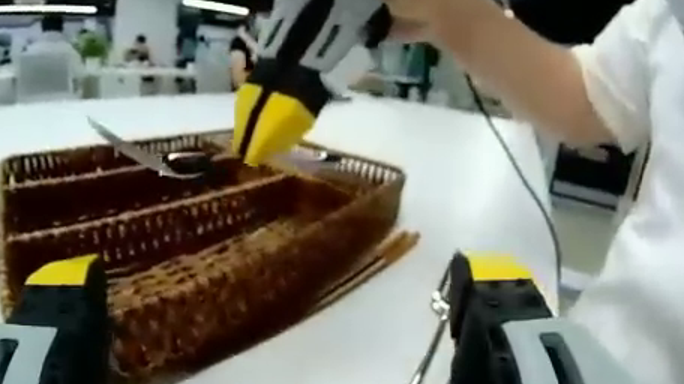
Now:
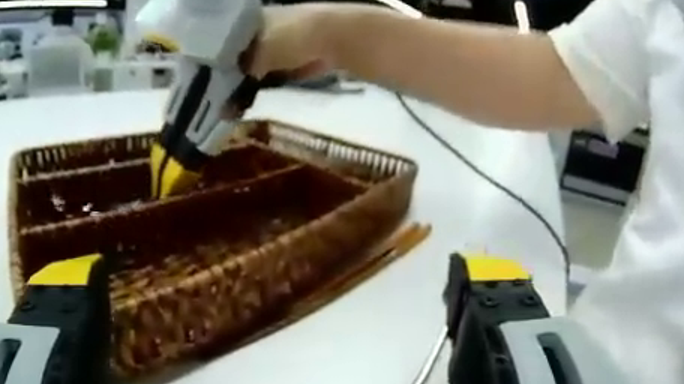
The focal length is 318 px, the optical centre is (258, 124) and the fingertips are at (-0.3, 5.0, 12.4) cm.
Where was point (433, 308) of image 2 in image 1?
[422, 318]
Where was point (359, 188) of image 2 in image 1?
[347, 196]
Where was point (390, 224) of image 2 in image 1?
[379, 232]
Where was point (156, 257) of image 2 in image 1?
[143, 266]
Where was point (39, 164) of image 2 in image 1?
[27, 171]
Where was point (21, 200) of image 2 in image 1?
[8, 207]
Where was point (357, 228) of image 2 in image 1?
[345, 237]
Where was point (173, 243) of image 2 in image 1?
[159, 252]
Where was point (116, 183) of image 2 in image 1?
[103, 191]
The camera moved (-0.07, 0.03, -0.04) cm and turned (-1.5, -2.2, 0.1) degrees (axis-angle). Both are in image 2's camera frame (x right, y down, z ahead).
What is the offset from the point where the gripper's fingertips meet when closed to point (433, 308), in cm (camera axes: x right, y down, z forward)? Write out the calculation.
In image 1: (422, 318)
Lens distortion: too large to triangulate
Depth by eye ≈ 16.0 cm
Right of the camera ≈ 11.5 cm
Down from the camera ≈ 12.1 cm
From the fingertips = (right, down, depth) − fingertips = (11.5, 12.1, 16.0) − (-0.3, 5.0, 12.4) = (11.8, 7.1, 3.6) cm
Is that point where the fingertips would close? no
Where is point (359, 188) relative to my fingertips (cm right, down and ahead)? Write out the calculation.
In image 1: (347, 196)
Lens distortion: small
Without the rotation = (347, 196) rotated by (1.5, 2.2, -0.1) degrees = (360, 188)
Shift in x = 360 − 359 = 1 px, too small to triangulate
Depth by eye ≈ 25.5 cm
Right of the camera ≈ 8.5 cm
Down from the camera ≈ 5.4 cm
From the fingertips = (right, down, depth) − fingertips = (8.5, 5.4, 25.5) − (-0.3, 5.0, 12.4) = (8.8, 0.4, 13.1) cm
Is that point where the fingertips would close? no
